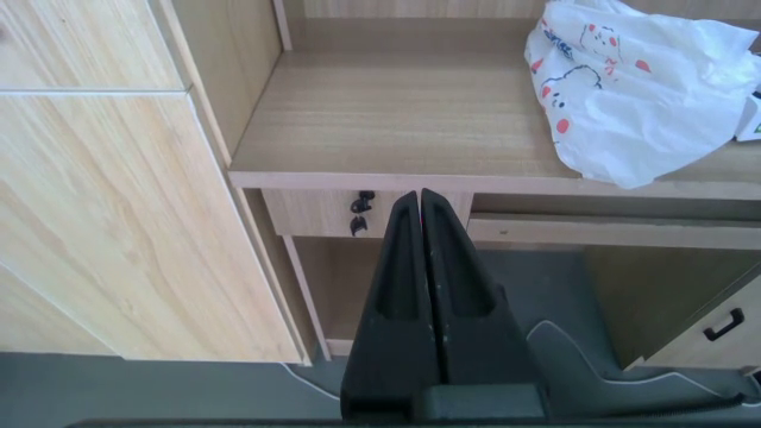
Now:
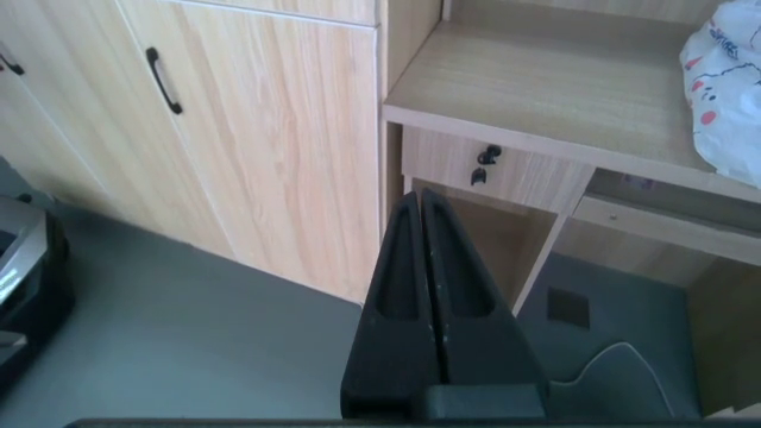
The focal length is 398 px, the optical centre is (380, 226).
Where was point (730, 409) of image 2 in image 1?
[641, 358]
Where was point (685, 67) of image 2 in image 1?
[531, 69]
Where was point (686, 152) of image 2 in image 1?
[552, 160]
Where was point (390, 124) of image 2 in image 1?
[246, 190]
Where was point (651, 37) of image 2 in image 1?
[496, 36]
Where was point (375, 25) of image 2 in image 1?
[185, 89]
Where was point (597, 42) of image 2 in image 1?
[448, 50]
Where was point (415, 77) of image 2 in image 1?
[263, 128]
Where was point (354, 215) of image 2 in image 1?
[240, 285]
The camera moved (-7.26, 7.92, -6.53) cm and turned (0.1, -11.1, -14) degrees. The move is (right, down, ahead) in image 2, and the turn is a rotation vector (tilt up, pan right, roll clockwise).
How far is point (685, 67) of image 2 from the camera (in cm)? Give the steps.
Match in image 1: (531, 69)
Lens distortion: small
Without the rotation = (531, 69) rotated by (-0.1, 11.1, 14) degrees = (666, 108)
Parallax in y = 108 - 67 = 41 px
Pixels from centre = 108 - 226 = -118 px
Depth = (focal length · move down - pixels from centre · move ahead) / parallax = (398 · 7.92 - (-118) · (-6.53)) / 41 = (3152.16 - 770.54) / 41 = 2381.62 / 41 = 58.1 cm
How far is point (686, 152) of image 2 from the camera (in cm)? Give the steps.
Match in image 1: (552, 160)
Lens distortion: small
Without the rotation = (552, 160) rotated by (-0.1, 11.1, 14) degrees = (665, 212)
Parallax in y = 212 - 152 = 60 px
Pixels from centre = 212 - 226 = -14 px
Depth = (focal length · move down - pixels from centre · move ahead) / parallax = (398 · 7.92 - (-14) · (-6.53)) / 60 = (3152.16 - 91.42) / 60 = 3060.74 / 60 = 51.0 cm
